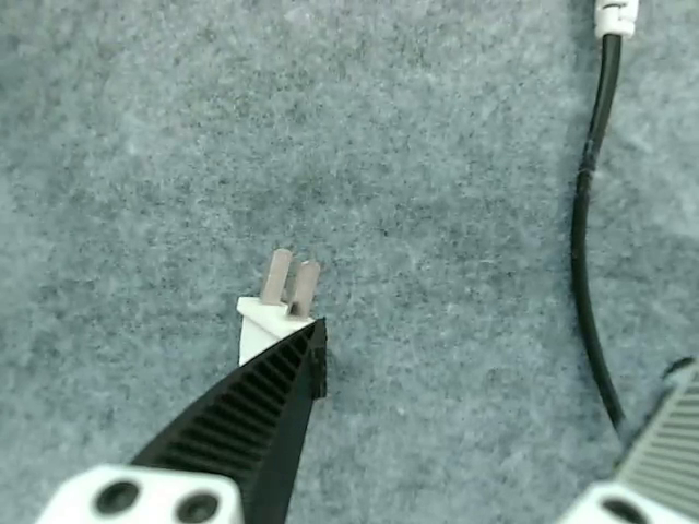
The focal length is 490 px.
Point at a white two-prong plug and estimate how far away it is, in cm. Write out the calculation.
Pixel: (270, 319)
Opposite edges: (238, 360), (312, 261)
Apparent size = sqrt((312 - 238)**2 + (360 - 261)**2) = 124 px
True size ~ 3.3 cm
Distance from the camera = focal length * true size / apparent size = 490 * 3.3 / 124 = 13.0 cm
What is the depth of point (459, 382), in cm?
13.2
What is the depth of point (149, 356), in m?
0.138
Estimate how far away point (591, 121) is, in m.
0.128
